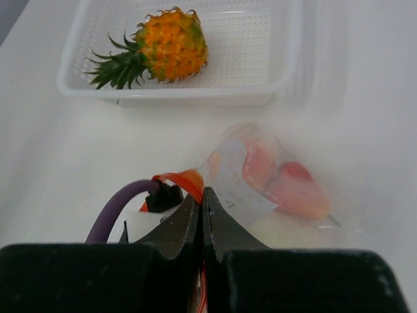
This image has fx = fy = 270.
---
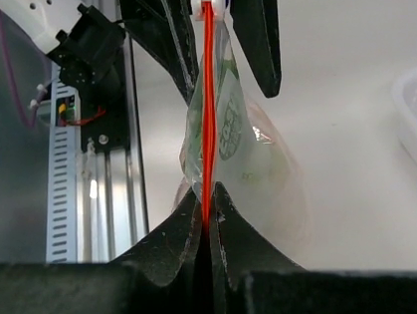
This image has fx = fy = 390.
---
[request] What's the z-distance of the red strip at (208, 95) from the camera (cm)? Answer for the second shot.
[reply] Approximately 12.4 cm.
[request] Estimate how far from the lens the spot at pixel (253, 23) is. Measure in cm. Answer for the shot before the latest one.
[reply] Estimated at 47.2 cm.
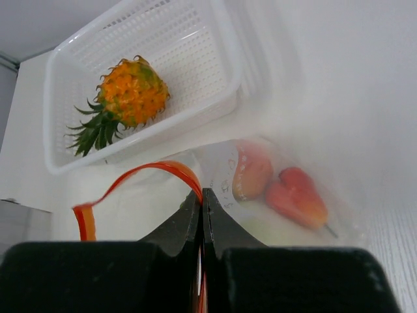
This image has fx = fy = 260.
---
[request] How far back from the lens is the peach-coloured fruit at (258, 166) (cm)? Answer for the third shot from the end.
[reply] Roughly 34.4 cm.
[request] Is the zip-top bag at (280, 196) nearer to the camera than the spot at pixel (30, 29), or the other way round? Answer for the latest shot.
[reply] It looks like the zip-top bag at (280, 196) is nearer.
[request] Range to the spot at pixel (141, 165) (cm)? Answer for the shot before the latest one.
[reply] Close to 55.0 cm.
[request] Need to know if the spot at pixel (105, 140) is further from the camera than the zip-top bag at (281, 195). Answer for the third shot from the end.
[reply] yes
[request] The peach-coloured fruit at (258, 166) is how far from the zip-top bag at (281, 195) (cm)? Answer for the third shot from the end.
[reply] Straight line: 4.6 cm.
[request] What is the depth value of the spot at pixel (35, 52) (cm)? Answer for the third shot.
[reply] It's roughly 72.6 cm from the lens.
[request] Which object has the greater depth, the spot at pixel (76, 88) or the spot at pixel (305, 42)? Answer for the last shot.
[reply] The spot at pixel (76, 88) lies farther out.
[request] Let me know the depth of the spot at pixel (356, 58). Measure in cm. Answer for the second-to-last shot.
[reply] I'd estimate 59.1 cm.
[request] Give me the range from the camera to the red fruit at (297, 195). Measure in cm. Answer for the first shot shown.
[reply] 32.9 cm.
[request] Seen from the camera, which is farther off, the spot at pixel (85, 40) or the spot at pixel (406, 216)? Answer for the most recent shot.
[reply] Farther: the spot at pixel (85, 40)
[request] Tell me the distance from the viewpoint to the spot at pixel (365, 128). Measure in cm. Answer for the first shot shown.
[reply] Roughly 37.5 cm from the viewpoint.
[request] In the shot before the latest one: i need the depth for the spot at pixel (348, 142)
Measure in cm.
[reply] Roughly 53.4 cm.
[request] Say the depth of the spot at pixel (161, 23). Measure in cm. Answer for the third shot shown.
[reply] I'd estimate 46.3 cm.
